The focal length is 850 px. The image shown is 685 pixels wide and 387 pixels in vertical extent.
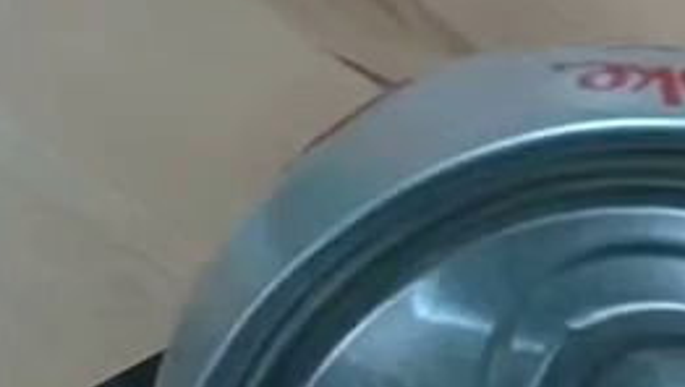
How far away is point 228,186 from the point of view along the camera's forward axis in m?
0.173

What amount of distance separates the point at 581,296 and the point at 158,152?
12.7 cm

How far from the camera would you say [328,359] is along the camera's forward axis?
64 mm

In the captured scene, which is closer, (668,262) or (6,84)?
(668,262)

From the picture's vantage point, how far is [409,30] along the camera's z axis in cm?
16.5

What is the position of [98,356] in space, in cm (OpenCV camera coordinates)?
(-4.7, 3.2, 18.0)

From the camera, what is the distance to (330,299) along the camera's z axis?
2.50 inches

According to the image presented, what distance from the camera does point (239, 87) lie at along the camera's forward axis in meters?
0.172

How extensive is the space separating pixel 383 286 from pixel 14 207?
0.442 feet

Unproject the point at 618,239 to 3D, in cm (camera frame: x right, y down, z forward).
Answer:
(2.0, 0.3, 5.9)

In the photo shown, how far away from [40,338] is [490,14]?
0.109 metres

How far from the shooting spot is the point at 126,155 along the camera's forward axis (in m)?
0.176

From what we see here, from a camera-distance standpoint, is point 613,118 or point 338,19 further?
point 338,19

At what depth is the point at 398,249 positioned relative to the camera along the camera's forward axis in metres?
0.062

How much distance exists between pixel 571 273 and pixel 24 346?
147 mm

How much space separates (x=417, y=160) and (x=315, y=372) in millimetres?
17

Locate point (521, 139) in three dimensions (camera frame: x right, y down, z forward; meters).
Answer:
(0.013, -0.004, 0.059)

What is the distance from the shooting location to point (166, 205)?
176mm

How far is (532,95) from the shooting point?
65 millimetres
